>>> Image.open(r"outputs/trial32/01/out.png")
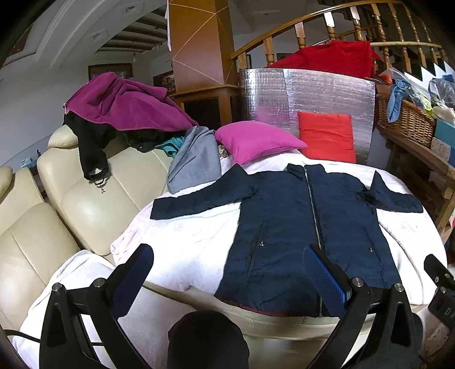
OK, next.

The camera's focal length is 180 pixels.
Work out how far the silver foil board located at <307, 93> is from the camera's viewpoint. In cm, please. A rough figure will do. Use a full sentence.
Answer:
The estimated depth of the silver foil board located at <307, 93> from the camera is 96 cm.
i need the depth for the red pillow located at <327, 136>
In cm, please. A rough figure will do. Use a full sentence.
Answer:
In this image, the depth of the red pillow located at <327, 136> is roughly 94 cm.
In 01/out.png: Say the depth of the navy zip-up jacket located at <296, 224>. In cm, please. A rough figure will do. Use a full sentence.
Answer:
The camera's distance to the navy zip-up jacket located at <296, 224> comes out to 46 cm.
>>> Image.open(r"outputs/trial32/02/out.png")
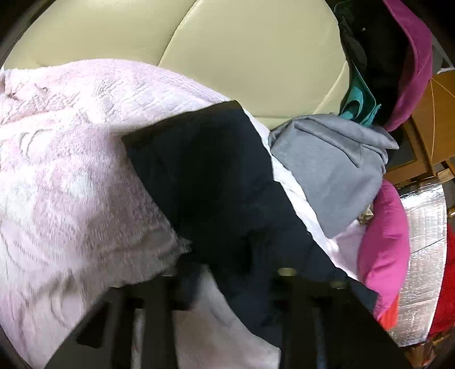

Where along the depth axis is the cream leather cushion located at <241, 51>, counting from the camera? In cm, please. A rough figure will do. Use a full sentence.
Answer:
The camera sees the cream leather cushion located at <241, 51> at a depth of 13 cm.
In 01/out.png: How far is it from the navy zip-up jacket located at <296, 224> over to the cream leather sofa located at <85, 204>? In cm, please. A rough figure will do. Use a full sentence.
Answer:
As the crow flies, the navy zip-up jacket located at <296, 224> to the cream leather sofa located at <85, 204> is 67 cm.
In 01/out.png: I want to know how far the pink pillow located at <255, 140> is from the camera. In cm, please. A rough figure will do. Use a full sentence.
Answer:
The range from the camera to the pink pillow located at <255, 140> is 75 cm.
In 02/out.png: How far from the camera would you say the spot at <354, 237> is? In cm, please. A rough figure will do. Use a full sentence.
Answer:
The spot at <354, 237> has a depth from the camera of 35 cm.
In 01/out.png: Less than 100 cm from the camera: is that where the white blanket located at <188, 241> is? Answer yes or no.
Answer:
Yes
